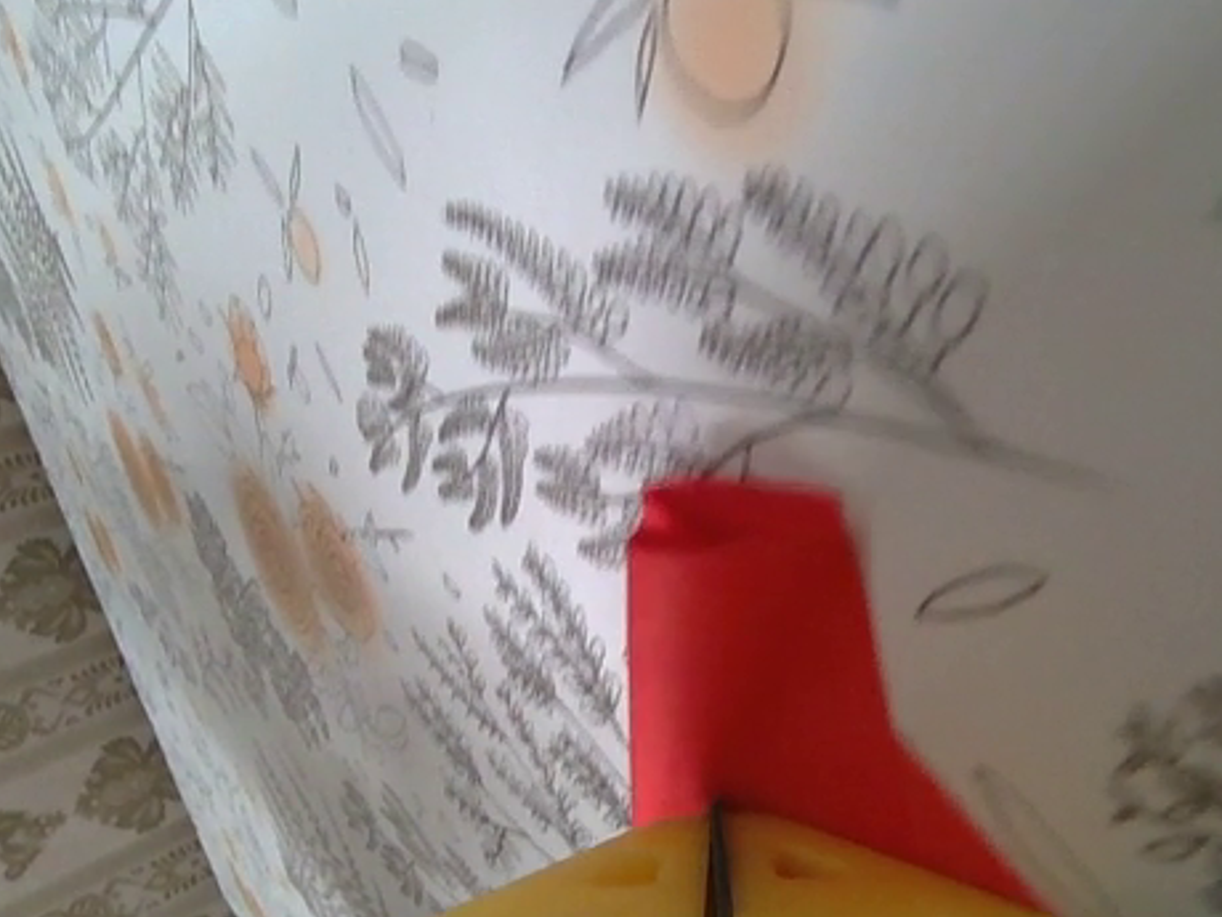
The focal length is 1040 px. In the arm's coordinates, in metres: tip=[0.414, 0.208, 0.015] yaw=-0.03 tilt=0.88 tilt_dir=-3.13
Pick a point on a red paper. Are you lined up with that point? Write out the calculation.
Red paper: at (758, 689)
Spot straight below the gripper: (759, 834)
Offset right in the image ~ 0.003 m
Offset up in the image ~ 0.021 m
Image right, in the arm's axes = (cos(yaw), sin(yaw)) = (cos(-0.03), sin(-0.03)) = (1.000, -0.030)
Image up, in the arm's axes = (-sin(yaw), cos(yaw)) = (0.030, 1.000)
Move = offset right * image right + offset up * image up = 0.003 * (1.000, -0.030) + 0.021 * (0.030, 1.000) = (0.004, 0.021) m
Goal = tip + move = (0.414, 0.208) + (0.004, 0.021) = (0.418, 0.229) m
Length of the move = sqrt(0.004**2 + 0.021**2) = 0.021 m
Lined up (within 0.02 m)? 0.021 >= 0.02, so no
